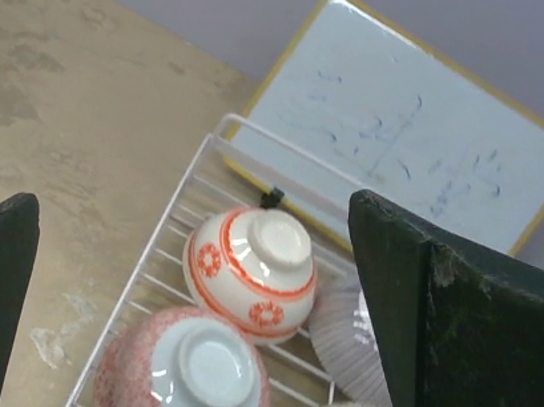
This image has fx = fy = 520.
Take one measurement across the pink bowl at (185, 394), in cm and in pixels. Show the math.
True size: about 10.5 cm
Edge pixels: (95, 382), (268, 382)
Apparent size = 268 - 95 = 173 px
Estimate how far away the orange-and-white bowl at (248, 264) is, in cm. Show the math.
True size: about 10.3 cm
Edge pixels: (198, 227), (312, 307)
Apparent size = sqrt((312 - 198)^2 + (307 - 227)^2) = 139 px
Depth = focal length * true size / apparent size = 520 * 10.3 / 139 = 38.5 cm
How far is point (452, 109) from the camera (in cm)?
51.1
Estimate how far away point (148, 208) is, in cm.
49.4
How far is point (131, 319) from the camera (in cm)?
41.1
